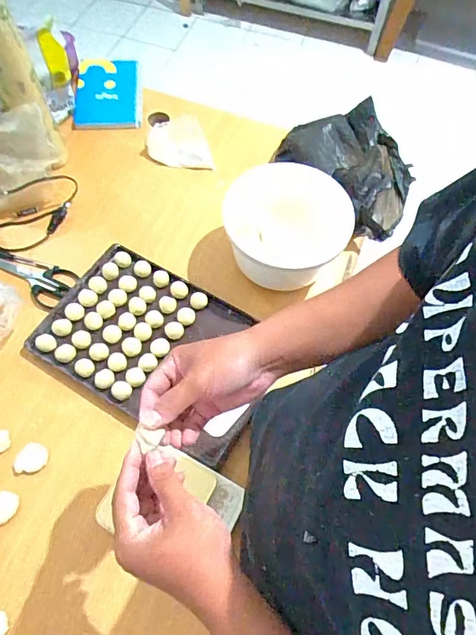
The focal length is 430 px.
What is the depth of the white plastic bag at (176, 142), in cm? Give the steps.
Endpoints: (145, 146), (209, 146)
Real span ~ 12.9 cm
Span in pixels = 209 - 145 = 64 px
Distance = focal length * real span / span in pixels = 430 * 12.9 / 64 = 86.7 cm
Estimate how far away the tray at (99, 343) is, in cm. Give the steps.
Endpoints: (61, 297), (250, 417)
Real span ~ 36.8 cm
Span in pixels = sqrt((250 - 61)**2 + (417 - 297)**2) = 224 px
Distance = focal length * real span / span in pixels = 430 * 36.8 / 224 = 70.6 cm
